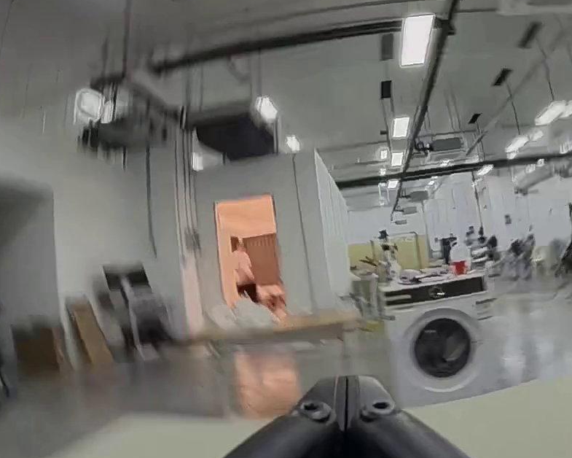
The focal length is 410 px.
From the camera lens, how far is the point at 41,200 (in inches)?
208.49

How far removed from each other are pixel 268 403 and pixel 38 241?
4130 mm

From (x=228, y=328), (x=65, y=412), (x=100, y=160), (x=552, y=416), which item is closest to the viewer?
(x=552, y=416)

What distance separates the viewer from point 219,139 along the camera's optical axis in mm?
6693

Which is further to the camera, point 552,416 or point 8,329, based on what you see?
point 8,329

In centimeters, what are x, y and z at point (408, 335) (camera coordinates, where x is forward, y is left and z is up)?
(214.6, -65.6, -59.3)

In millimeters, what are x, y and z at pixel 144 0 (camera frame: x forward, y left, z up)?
(5783, 2390, 3595)

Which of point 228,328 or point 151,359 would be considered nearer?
point 228,328

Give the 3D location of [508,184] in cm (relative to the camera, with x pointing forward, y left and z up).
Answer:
(804.5, -482.4, 92.2)

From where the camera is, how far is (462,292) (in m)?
2.104

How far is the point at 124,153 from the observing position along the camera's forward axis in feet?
23.434

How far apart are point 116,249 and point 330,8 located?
5.349 m

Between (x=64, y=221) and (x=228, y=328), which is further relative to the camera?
(x=64, y=221)

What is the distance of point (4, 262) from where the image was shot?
537.5 centimetres

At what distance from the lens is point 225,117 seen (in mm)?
6119

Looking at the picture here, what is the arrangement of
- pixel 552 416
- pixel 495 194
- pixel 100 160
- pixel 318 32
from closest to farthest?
1. pixel 552 416
2. pixel 318 32
3. pixel 100 160
4. pixel 495 194

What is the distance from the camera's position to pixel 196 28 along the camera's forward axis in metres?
6.675

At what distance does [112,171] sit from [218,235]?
2272 mm

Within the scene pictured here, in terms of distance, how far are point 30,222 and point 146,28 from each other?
3803 mm

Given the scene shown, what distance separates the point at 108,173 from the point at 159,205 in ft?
3.568

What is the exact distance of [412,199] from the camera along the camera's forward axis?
28.026 ft

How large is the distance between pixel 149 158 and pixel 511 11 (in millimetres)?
6232

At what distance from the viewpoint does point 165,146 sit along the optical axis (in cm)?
723.6
